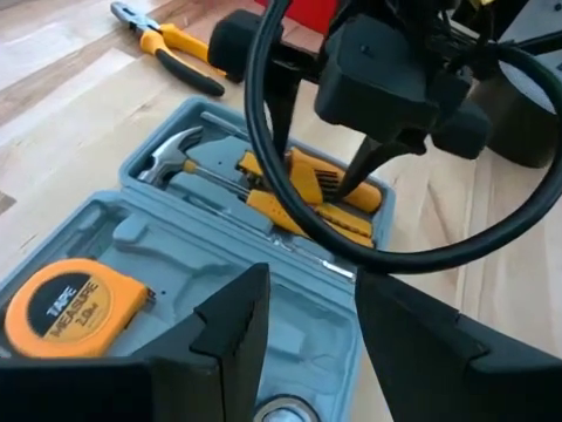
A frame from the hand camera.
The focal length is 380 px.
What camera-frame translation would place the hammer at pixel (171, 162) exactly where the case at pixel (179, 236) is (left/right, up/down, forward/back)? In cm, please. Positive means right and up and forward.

1.6, -5.4, -3.5

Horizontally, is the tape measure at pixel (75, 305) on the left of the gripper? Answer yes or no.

Yes.

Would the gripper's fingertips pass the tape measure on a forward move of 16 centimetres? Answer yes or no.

Yes.

